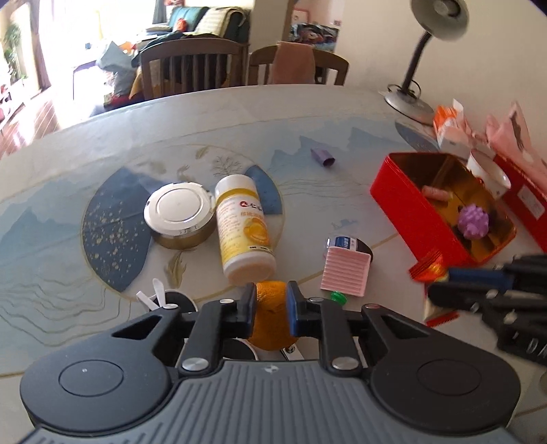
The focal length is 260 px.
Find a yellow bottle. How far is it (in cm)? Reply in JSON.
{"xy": [245, 248], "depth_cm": 19.9}
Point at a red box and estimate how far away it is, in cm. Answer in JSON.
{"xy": [424, 222], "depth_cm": 24.8}
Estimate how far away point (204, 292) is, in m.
0.216
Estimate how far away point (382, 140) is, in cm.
44.8
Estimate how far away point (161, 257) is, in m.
0.233
